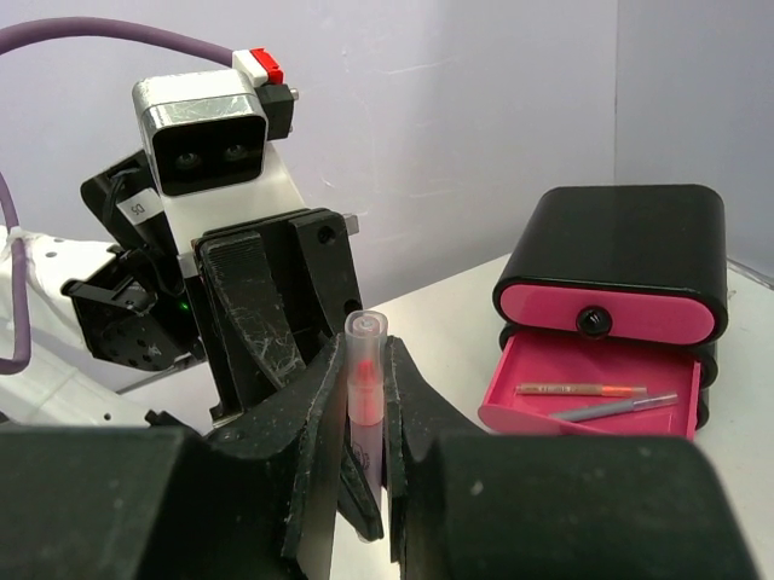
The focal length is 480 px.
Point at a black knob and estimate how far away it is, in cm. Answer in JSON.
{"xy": [595, 320], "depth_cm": 41.1}
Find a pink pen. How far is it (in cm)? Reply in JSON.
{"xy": [367, 325], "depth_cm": 13.8}
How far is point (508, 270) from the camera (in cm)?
47.1
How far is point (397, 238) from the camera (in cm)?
80.4
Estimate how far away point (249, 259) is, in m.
0.183
